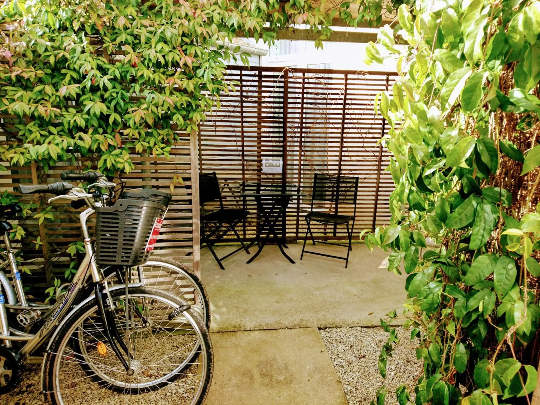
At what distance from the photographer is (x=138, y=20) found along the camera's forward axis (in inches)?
81.6

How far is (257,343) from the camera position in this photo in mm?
2498

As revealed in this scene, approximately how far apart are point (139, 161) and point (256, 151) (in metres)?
2.31

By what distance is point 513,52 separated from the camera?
75cm

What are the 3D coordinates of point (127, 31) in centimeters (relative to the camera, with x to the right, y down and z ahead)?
(-92, -110, 209)

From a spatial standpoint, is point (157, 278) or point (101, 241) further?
point (157, 278)

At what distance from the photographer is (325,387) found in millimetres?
2064

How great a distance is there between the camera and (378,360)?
2301 millimetres

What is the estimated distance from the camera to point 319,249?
4.71 metres

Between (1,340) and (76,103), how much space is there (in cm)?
161

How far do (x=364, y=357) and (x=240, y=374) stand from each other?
2.98ft

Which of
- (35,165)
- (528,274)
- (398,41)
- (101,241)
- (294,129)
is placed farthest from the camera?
(294,129)

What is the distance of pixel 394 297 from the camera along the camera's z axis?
329cm

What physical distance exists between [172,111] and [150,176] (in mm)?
513

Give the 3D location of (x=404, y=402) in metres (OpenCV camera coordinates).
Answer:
(0.52, 0.78, 1.26)

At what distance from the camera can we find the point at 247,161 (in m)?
4.59

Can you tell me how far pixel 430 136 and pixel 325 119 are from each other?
374 cm

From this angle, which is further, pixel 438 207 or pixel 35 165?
pixel 35 165

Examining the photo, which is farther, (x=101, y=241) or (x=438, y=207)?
(x=101, y=241)

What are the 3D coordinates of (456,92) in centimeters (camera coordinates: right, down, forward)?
(43, -25, 74)

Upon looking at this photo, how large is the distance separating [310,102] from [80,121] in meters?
3.09

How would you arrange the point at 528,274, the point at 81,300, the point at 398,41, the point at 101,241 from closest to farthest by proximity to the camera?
the point at 528,274
the point at 101,241
the point at 81,300
the point at 398,41

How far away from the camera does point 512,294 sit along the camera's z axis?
0.80 metres
